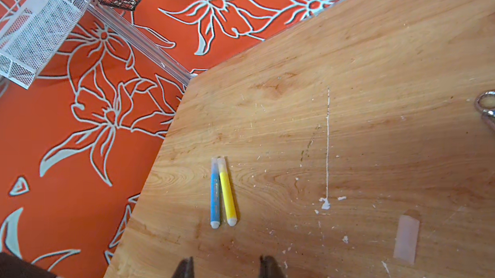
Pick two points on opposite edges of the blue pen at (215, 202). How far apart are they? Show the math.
Real span: about 13.2 cm
Edge pixels: (215, 158), (215, 228)
Apparent span = 228 - 158 = 70 px
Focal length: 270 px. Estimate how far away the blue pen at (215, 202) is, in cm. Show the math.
Distance = focal length * real span / apparent span = 270 * 13.2 / 70 = 50.9 cm
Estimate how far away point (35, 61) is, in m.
0.543
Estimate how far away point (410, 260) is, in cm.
23.4
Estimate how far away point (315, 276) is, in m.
0.289
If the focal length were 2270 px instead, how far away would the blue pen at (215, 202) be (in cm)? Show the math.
Distance = focal length * real span / apparent span = 2270 * 13.2 / 70 = 428.1 cm
